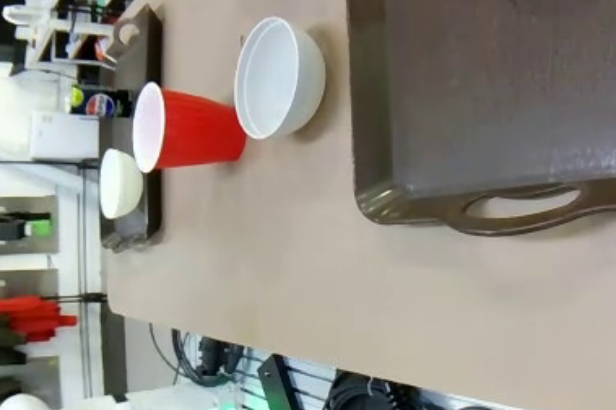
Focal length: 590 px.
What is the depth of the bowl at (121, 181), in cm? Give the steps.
True size ≈ 10.2 cm
Opposite edges: (121, 152), (121, 215)
Size in the image = 215 - 152 = 63 px
Distance from the camera = focal length · true size / size in the image = 590 · 10.2 / 63 = 95.5 cm
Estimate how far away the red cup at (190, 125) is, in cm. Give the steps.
True size ≈ 7.6 cm
Opposite edges: (190, 95), (190, 165)
Size in the image = 165 - 95 = 70 px
Distance from the camera = focal length · true size / size in the image = 590 · 7.6 / 70 = 64.1 cm
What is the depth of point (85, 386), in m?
4.452
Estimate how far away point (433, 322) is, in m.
0.430
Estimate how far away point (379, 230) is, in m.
0.474
